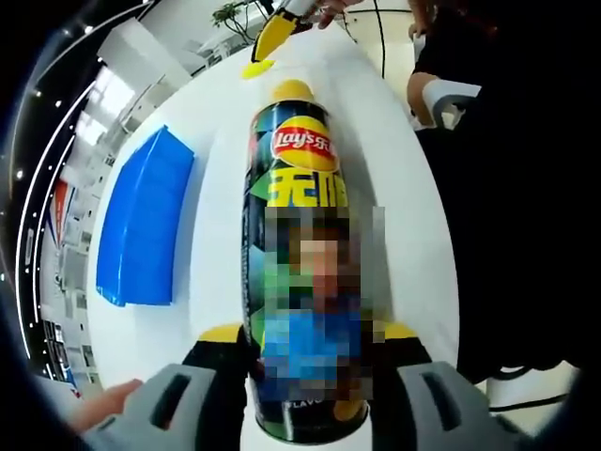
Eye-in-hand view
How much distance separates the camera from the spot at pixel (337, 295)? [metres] ~0.079 m
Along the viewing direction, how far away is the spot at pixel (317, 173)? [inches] ~3.8 in
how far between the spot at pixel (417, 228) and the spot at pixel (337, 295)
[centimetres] ~9.0 cm
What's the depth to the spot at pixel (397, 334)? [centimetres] ~8.4 cm
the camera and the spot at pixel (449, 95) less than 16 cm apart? No
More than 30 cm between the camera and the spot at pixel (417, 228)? No
